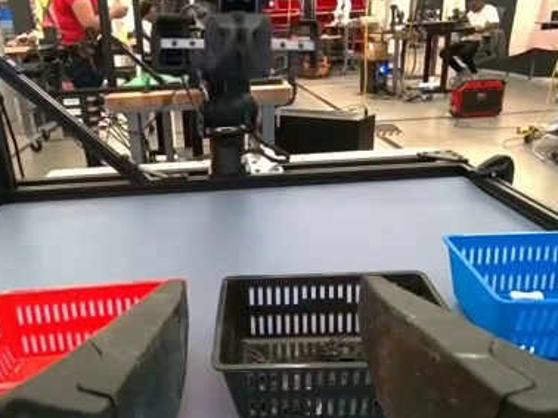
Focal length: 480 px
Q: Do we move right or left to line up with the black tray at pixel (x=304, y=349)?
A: right
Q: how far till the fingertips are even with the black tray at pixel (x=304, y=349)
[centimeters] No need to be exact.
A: 22
